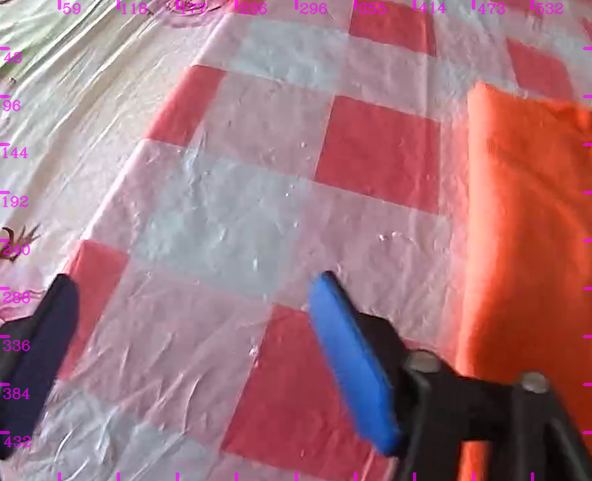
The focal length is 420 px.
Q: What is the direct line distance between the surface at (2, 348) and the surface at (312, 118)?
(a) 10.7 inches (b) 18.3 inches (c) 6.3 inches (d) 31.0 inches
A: (c)
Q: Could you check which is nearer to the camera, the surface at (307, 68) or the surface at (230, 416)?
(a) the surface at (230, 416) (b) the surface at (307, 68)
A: (a)
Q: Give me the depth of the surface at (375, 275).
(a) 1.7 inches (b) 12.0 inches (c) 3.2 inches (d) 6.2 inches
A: (d)
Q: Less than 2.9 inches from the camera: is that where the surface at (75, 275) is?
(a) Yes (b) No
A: (b)
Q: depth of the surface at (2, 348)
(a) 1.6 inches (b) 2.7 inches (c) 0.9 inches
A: (b)
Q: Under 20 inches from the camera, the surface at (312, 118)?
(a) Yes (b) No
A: (a)
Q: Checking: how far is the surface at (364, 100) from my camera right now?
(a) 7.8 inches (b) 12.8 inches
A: (a)
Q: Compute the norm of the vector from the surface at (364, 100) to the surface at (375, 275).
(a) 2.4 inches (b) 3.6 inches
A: (b)
